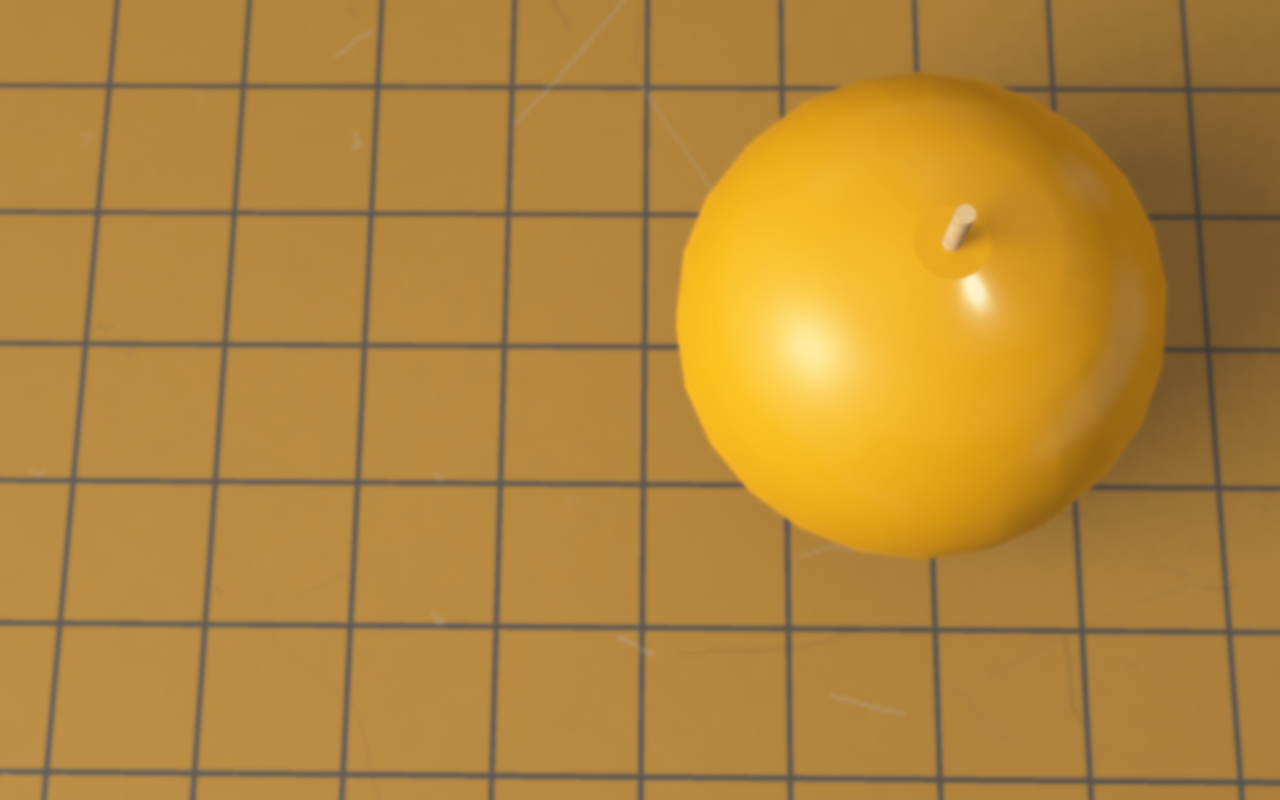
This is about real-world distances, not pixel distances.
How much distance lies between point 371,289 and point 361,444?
26mm

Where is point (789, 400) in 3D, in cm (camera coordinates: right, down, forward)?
(2.0, 0.0, 23.0)

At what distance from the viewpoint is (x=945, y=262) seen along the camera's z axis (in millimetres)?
223

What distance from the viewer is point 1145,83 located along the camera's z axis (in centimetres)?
29.8

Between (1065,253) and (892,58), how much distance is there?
85 mm

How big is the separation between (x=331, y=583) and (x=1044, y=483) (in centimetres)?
11.4

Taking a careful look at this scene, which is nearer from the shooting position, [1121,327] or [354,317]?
[1121,327]

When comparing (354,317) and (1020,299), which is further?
(354,317)

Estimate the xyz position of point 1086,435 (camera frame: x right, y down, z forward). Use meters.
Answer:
(0.059, 0.005, 0.231)

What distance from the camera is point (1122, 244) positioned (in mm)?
231

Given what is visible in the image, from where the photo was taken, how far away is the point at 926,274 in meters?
0.223

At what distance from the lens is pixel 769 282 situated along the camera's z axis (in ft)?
0.754

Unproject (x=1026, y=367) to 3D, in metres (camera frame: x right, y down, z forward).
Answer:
(0.049, -0.004, 0.223)

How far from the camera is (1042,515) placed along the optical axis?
24.1 centimetres

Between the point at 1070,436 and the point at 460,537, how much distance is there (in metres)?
0.100

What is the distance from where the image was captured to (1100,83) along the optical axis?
0.979ft

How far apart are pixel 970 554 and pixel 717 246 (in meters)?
0.073

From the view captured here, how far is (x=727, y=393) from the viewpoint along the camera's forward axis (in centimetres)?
23.8

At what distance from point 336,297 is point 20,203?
57mm

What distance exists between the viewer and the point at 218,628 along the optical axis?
27.7 centimetres

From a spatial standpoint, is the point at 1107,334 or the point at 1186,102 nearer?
the point at 1107,334
